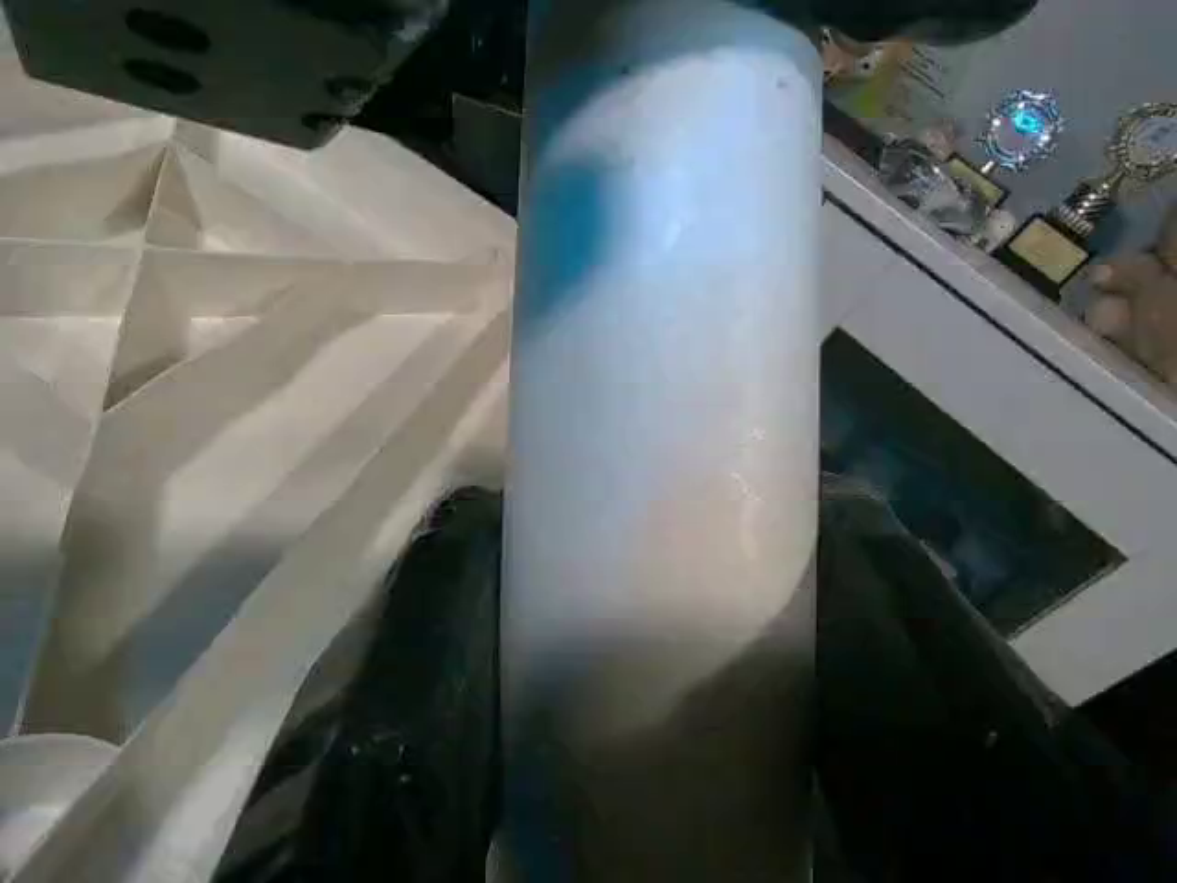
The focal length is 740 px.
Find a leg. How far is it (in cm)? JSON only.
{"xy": [662, 424], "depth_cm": 7.8}
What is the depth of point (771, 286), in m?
0.083
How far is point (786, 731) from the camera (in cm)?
7.9
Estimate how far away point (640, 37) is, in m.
0.081
